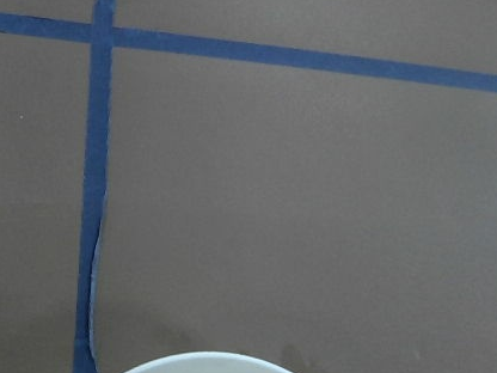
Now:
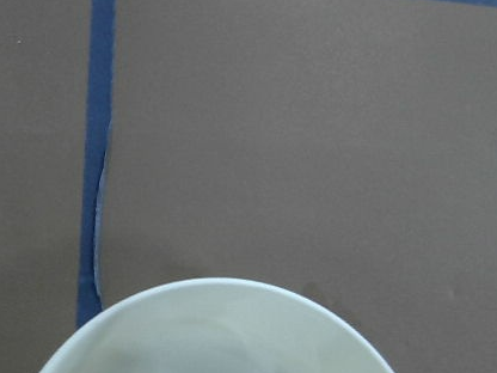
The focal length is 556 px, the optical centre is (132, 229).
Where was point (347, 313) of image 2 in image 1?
out of view
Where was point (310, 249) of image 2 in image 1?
[288, 313]
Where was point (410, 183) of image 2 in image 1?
[379, 251]
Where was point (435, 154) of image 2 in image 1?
[402, 224]
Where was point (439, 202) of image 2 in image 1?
[406, 268]
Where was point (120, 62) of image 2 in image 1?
[114, 137]
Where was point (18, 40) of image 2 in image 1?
[21, 115]
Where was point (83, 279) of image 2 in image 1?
[79, 342]
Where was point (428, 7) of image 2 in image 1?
[395, 87]
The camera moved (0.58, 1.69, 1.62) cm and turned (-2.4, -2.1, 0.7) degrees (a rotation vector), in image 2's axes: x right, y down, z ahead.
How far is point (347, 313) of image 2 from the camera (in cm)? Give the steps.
Same point in image 1: out of view, so can't triangulate
Depth ≈ 21.1 cm
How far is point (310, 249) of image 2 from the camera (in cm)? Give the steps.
Same point in image 1: (288, 313)
Lens distortion: small
Without the rotation = (288, 313) rotated by (2.4, 2.1, -0.7) degrees = (310, 288)
Disparity in y = 288 - 249 = 39 px
Pixels from centre = 288 - 229 = 59 px
Depth = (focal length · move down - pixels from centre · move ahead) / disparity = (556 · 1.69 - 59 · 1.62) / 39 = (939.64 - 95.58) / 39 = 844.06 / 39 = 21.6 cm
